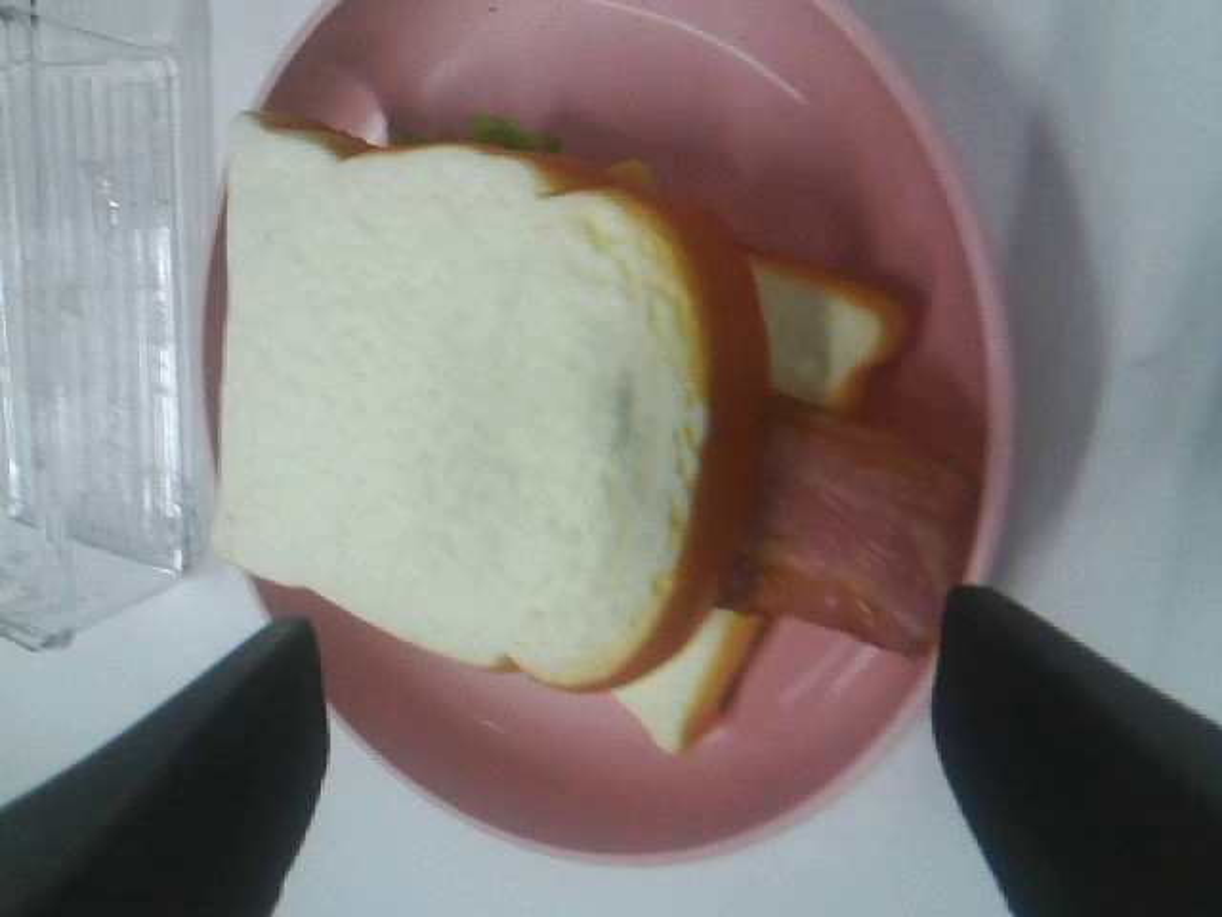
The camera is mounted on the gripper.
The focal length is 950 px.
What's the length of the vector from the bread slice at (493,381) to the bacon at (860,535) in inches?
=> 2.9 inches
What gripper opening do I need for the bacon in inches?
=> 1.5 inches
